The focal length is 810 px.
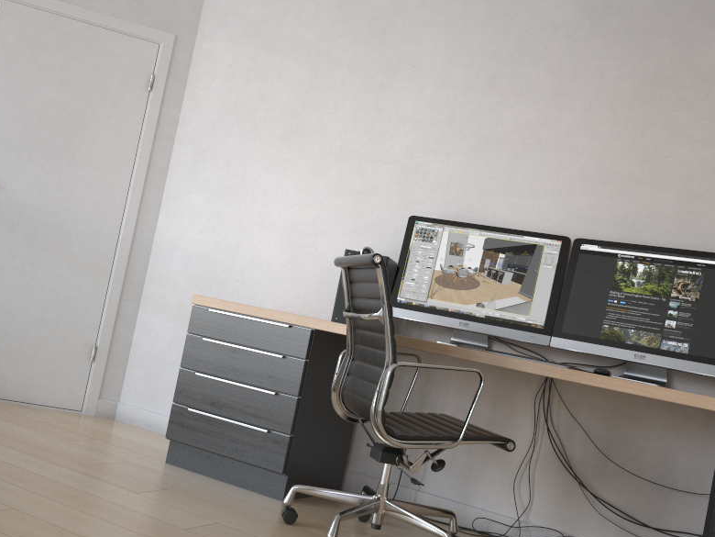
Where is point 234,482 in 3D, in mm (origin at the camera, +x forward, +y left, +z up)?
(3362, 515, -892)

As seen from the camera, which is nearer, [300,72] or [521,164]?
[521,164]

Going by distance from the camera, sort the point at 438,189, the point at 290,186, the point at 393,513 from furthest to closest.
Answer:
1. the point at 290,186
2. the point at 438,189
3. the point at 393,513

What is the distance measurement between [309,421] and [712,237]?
5.80ft

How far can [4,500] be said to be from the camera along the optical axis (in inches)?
98.4

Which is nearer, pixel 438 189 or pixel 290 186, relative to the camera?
pixel 438 189

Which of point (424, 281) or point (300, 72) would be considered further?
point (300, 72)

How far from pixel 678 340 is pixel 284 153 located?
2127 millimetres

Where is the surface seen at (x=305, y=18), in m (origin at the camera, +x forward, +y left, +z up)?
(4.25, 0.27, 1.29)

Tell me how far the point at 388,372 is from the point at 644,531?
1354mm

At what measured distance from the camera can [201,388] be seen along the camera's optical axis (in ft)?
11.4

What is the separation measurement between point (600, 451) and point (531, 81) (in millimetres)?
1624

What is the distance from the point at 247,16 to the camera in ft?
14.5

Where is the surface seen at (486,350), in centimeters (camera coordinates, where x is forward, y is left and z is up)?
(308, -49, -31)

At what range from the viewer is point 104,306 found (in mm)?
4444

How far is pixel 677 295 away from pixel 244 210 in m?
2.18

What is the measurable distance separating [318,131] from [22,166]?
1583 millimetres

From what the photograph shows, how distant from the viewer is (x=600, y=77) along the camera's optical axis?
350cm

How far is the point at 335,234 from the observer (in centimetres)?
397

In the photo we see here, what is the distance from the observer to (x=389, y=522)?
325 centimetres

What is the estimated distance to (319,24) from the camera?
4210mm

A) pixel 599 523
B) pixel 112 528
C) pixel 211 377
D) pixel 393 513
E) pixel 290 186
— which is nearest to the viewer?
pixel 112 528

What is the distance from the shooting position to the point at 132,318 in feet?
14.6
